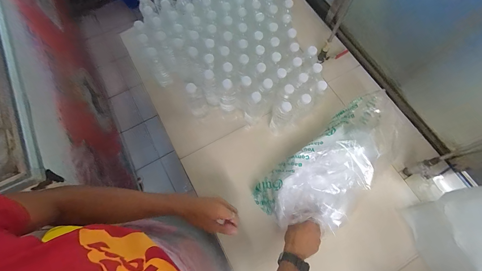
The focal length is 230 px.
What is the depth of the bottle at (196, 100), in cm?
72.0
